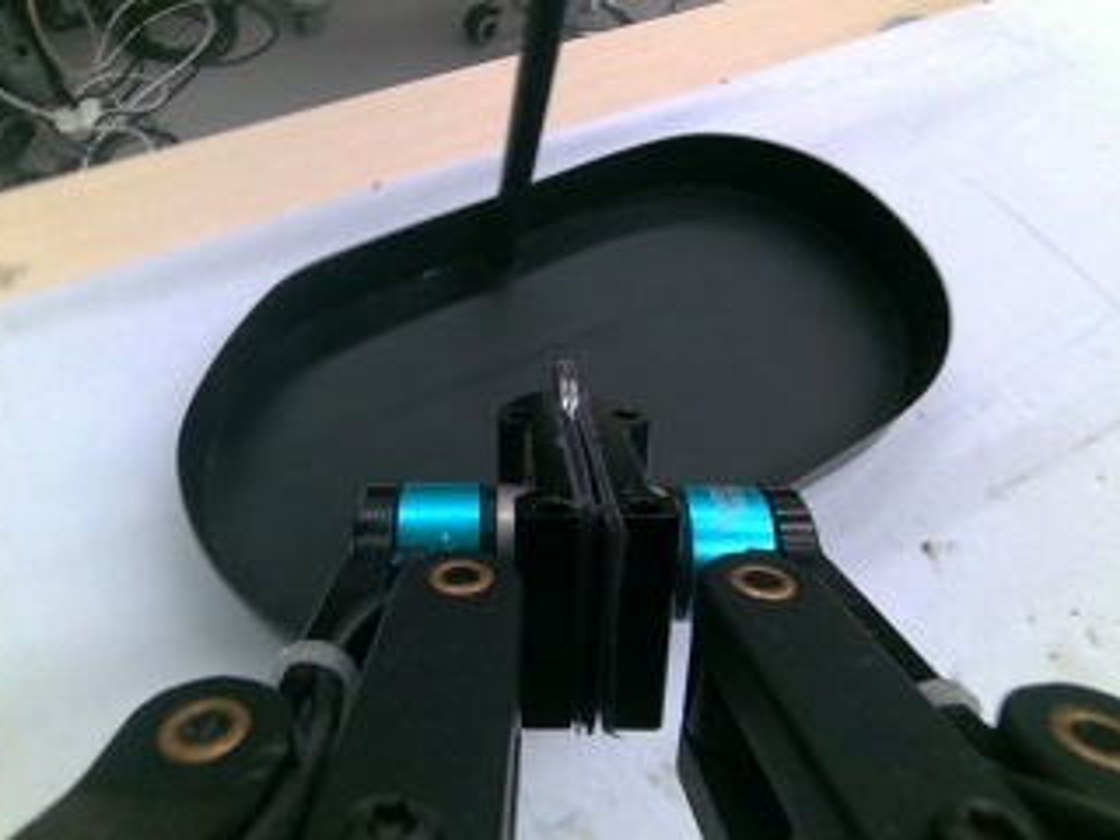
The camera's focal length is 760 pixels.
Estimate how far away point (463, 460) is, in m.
0.276
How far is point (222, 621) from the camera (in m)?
0.242
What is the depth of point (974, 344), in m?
0.323
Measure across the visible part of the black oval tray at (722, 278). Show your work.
Actual size ≈ 29.8 cm
Edge pixels: (180, 472), (926, 254)
Size in pixels = √((926 - 180)² + (472 - 254)²) = 777 px
